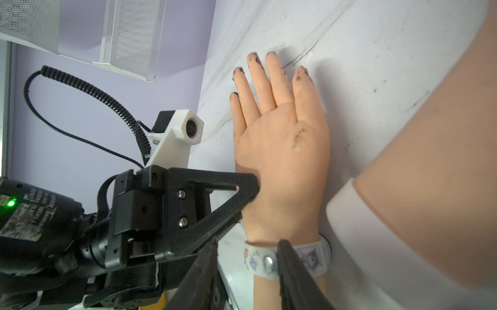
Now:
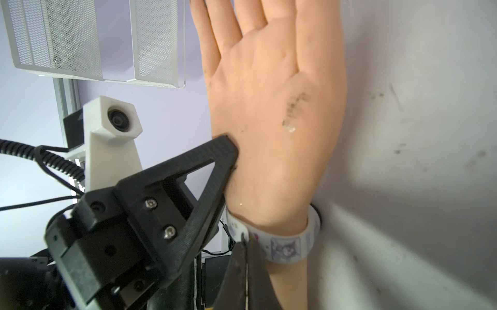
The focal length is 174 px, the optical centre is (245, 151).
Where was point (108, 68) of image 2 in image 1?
[66, 42]
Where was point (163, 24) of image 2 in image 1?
[145, 18]
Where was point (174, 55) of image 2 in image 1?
[152, 49]
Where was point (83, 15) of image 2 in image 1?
out of view
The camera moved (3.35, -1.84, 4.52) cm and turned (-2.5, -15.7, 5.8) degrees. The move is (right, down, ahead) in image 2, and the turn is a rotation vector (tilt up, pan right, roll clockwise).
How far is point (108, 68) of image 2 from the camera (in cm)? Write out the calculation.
Same point in image 1: (66, 42)
Lens distortion: small, but non-square pixels can throw off triangulation
Depth ~ 43.0 cm
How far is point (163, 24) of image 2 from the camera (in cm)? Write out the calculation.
Same point in image 1: (145, 18)
Lens distortion: small, but non-square pixels can throw off triangulation
Depth ~ 33.0 cm
